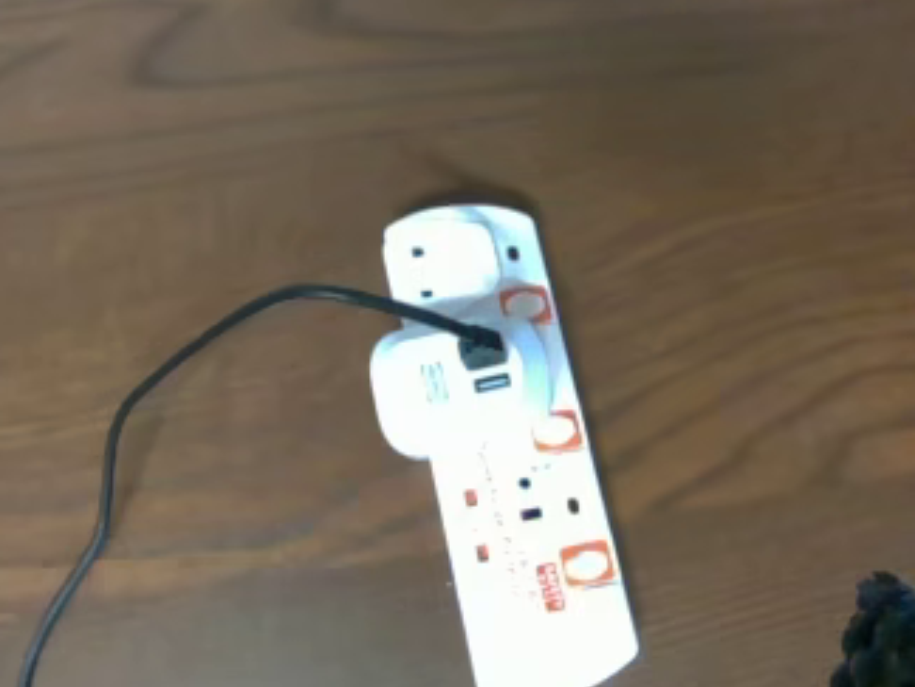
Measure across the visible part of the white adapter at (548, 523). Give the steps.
True size ~ 6.6 cm
Edge pixels: (449, 548), (606, 509)
Apparent size = sqrt((606 - 449)**2 + (548 - 509)**2) = 162 px
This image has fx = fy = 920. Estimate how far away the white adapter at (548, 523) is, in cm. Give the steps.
Depth = focal length * true size / apparent size = 920 * 6.6 / 162 = 37.5 cm
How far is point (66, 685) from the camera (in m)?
0.403
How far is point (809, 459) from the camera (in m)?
0.389
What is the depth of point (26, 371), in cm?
43.8
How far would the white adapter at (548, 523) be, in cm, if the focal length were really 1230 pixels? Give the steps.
Depth = focal length * true size / apparent size = 1230 * 6.6 / 162 = 50.1 cm
